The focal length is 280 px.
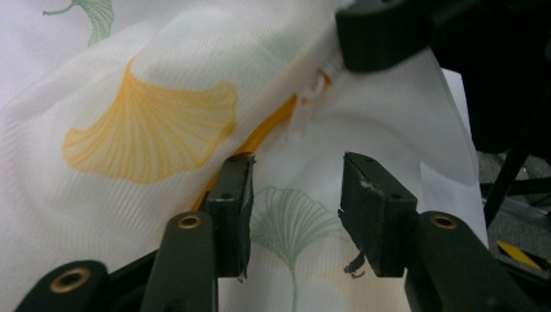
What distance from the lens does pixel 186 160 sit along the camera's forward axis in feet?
0.314

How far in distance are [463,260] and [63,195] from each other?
0.382 feet

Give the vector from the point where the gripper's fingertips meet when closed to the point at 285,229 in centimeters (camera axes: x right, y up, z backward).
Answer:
(-0.5, -2.5, -1.3)

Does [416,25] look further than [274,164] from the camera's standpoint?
No

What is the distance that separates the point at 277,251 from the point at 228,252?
0.051 metres

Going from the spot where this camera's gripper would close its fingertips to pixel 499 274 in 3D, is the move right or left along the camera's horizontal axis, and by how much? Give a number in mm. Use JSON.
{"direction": "right", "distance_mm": 32}

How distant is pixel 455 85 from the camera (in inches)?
8.74

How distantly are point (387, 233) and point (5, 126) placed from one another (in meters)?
0.150

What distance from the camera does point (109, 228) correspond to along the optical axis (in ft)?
0.309

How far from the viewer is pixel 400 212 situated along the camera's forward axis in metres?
0.073

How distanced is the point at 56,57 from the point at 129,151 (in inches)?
5.46

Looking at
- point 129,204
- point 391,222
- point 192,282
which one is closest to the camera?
point 192,282

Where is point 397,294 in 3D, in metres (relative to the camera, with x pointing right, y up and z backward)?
(0.049, -0.056, -0.114)

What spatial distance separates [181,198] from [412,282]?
0.243 ft

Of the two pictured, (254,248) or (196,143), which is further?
(254,248)

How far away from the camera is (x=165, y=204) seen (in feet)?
0.318

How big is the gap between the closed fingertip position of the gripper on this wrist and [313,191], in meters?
0.022

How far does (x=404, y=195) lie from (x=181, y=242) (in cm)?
5.6

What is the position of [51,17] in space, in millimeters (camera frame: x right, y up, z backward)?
(-166, 103, -207)

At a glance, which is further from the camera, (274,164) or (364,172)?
(274,164)

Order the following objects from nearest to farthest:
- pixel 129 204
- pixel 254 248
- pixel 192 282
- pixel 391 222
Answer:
pixel 192 282 → pixel 391 222 → pixel 129 204 → pixel 254 248

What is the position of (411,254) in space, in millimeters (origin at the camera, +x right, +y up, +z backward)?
(34, -25, -71)

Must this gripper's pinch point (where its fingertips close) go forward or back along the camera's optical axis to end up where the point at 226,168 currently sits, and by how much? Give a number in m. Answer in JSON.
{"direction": "back", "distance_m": 0.022}

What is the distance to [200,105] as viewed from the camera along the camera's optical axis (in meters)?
0.114

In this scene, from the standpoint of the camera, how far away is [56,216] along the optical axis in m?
0.094

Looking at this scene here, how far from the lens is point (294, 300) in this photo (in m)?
0.109

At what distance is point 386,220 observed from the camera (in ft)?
0.241
